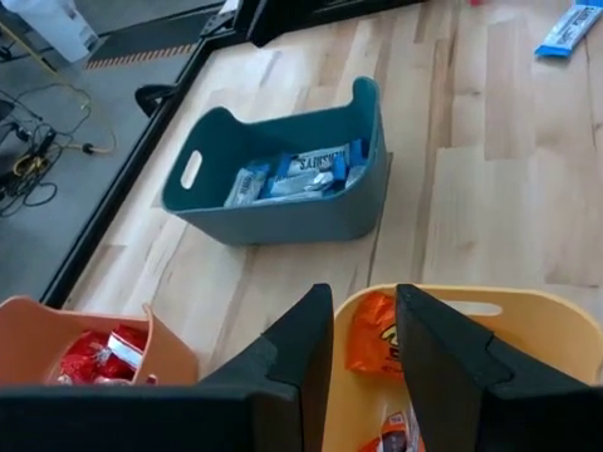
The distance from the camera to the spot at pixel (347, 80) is 510 mm.
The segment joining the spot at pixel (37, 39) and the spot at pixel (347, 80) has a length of 4528 mm.
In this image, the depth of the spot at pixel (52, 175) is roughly 2620 mm.
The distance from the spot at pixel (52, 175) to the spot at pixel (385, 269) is 2818 mm.
